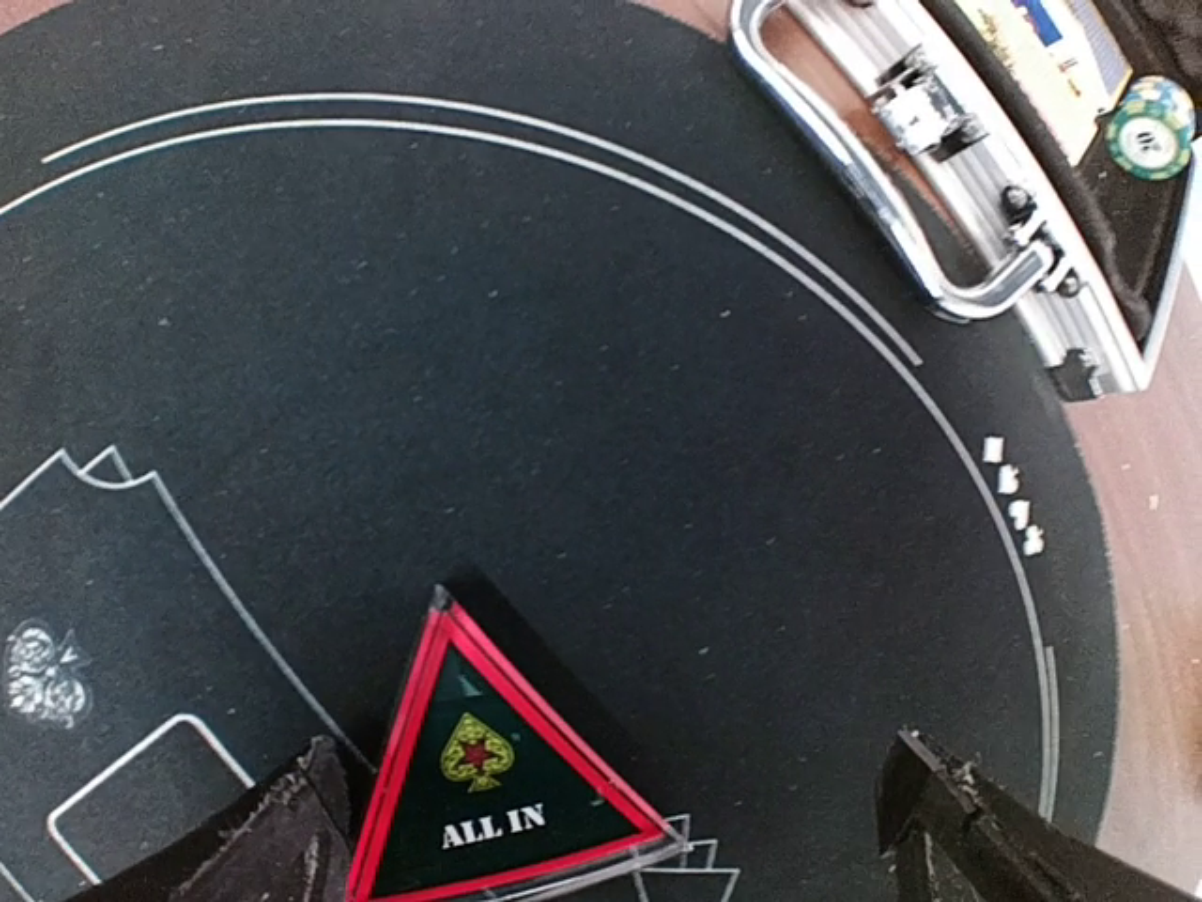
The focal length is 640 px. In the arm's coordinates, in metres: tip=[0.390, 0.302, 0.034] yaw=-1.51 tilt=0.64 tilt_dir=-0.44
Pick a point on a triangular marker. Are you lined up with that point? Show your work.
Triangular marker: at (498, 771)
Where the gripper would land if lowered vertically: (591, 758)
Offset right in the image ~ -0.017 m
Offset up in the image ~ -0.001 m
Image right, in the arm's axes = (cos(yaw), sin(yaw)) = (cos(-1.51), sin(-1.51)) = (0.061, -0.998)
Image up, in the arm's axes = (-sin(yaw), cos(yaw)) = (0.998, 0.061)
Move = offset right * image right + offset up * image up = -0.017 * (0.061, -0.998) + (-0.001) * (0.998, 0.061) = (-0.002, 0.017) m
Target = tip + move = (0.390, 0.302) + (-0.002, 0.017) = (0.388, 0.319) m
Distance to move = sqrt((-0.002)**2 + 0.017**2) = 0.017 m
Lined up (within 0.02 m)? 0.017 < 0.02, so yes
